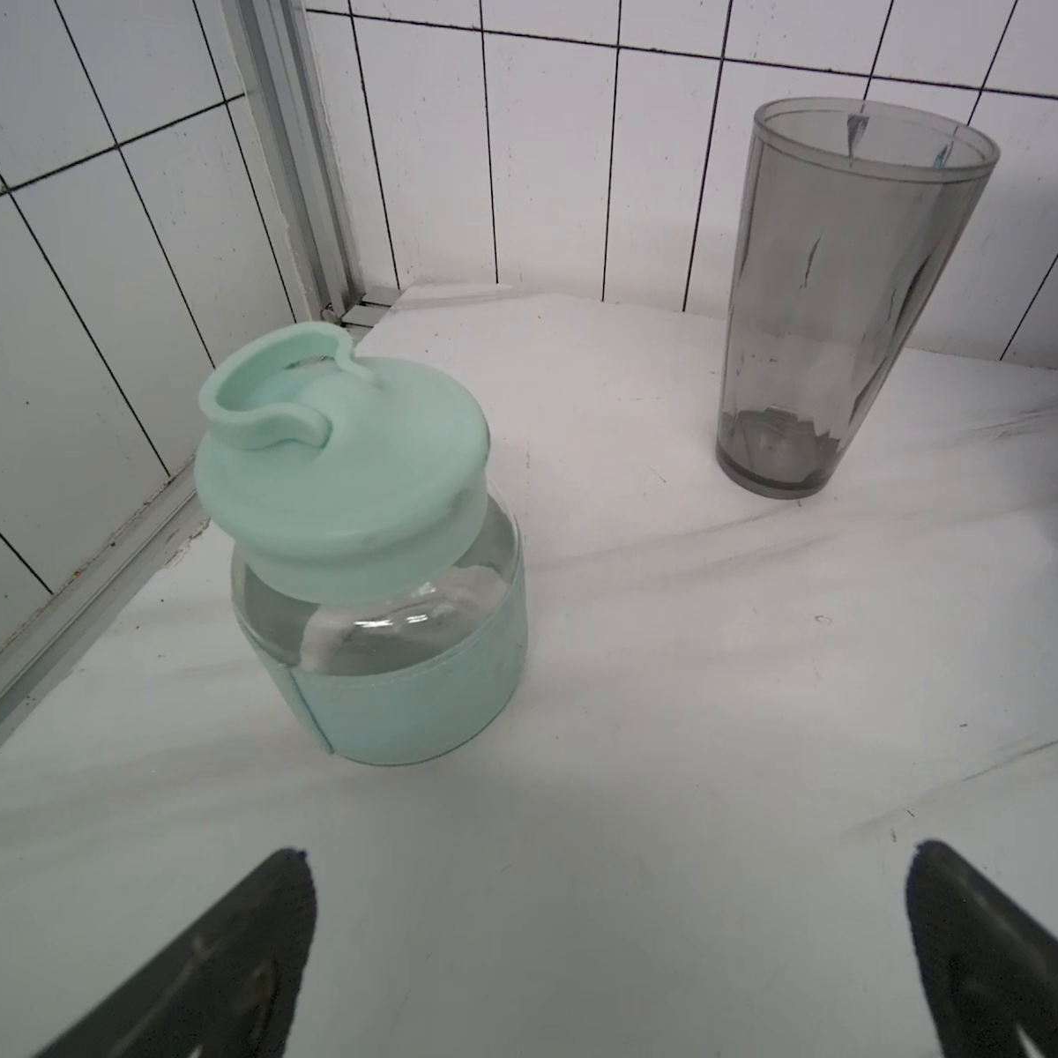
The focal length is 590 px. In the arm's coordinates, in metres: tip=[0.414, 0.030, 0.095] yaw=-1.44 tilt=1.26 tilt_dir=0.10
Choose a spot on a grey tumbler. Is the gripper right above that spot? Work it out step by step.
Grey tumbler: at (828, 301)
Spot straight below the gripper: (571, 983)
Gap right in the picture ≈ 0.082 m
Gap up in the picture ≈ 0.170 m
Picture right, in the arm's axes = (cos(yaw), sin(yaw)) = (cos(-1.44), sin(-1.44)) = (0.130, -0.991)
Picture up, in the arm's axes = (-sin(yaw), cos(yaw)) = (0.991, 0.130)
Move = gap right × picture right + gap up × picture up = 0.082 × (0.130, -0.991) + 0.170 × (0.991, 0.130) = (0.179, -0.059) m
New position = tip + move = (0.414, 0.030) + (0.179, -0.059) = (0.593, -0.029) m
Length of the move = √(0.179² + (-0.059)²) = 0.188 m
Lined up (within 0.02 m)? 0.188 ≥ 0.02, so no
